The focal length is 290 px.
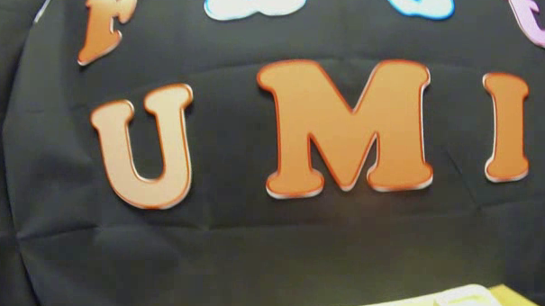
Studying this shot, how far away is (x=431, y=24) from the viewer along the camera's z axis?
1.932ft

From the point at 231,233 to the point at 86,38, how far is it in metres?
0.785

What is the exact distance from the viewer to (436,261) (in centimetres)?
60.9

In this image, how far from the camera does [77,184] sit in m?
0.688

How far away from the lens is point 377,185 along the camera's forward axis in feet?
2.018

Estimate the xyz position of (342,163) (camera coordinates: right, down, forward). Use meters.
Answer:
(0.153, 0.023, 0.618)

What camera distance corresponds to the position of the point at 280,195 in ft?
2.085

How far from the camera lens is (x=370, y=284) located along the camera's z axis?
0.621 metres

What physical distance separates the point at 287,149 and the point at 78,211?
0.619 m

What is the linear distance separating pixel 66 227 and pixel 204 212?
1.455 ft

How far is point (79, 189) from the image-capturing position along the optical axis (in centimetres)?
69.1

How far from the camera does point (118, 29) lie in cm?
66.0

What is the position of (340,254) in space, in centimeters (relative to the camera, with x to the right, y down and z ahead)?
(16.1, 27.0, 62.9)

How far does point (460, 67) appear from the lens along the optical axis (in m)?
0.592

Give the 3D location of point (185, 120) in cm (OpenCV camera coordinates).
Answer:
(-20.2, -9.2, 64.9)

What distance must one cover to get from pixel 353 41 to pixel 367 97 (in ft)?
0.513

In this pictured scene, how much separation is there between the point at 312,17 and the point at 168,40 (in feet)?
1.145

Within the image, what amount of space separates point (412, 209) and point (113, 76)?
0.851m
